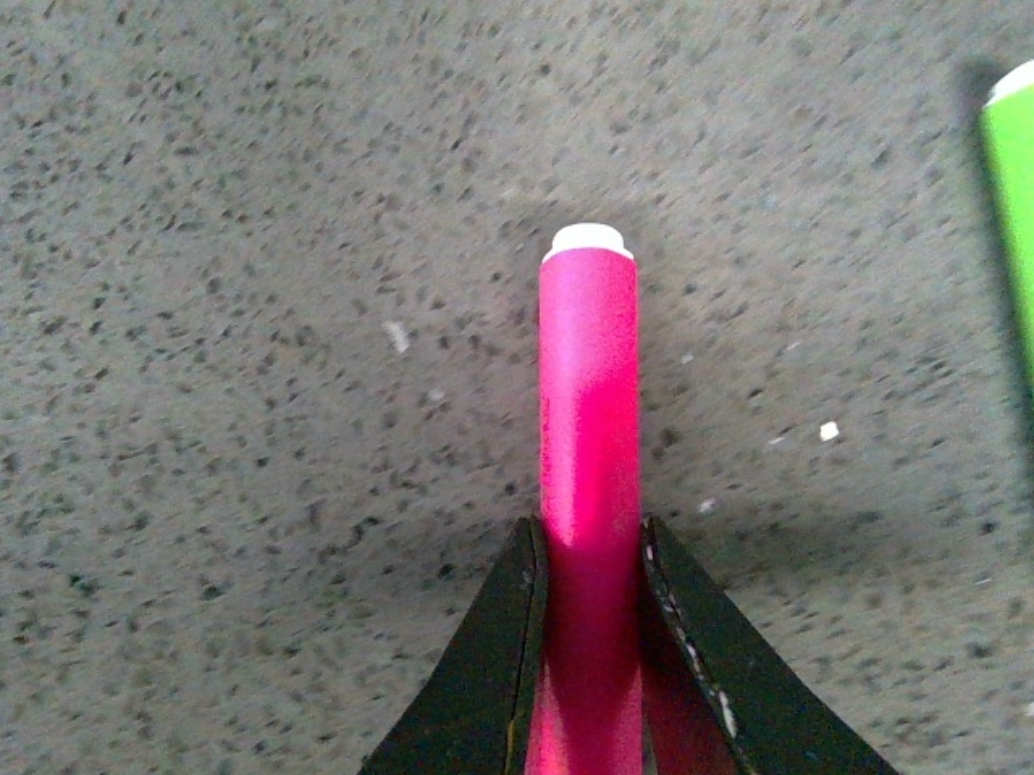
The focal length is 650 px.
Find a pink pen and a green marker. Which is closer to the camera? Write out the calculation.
Pink pen: at (587, 725), depth ≈ 8.6 cm
Green marker: at (1007, 120), depth ≈ 11.4 cm
Compare the depths: 8.6 < 11.4
Closer to the camera: pink pen
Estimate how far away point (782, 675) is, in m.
0.067
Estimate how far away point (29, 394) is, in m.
0.105
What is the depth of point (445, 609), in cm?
10.2
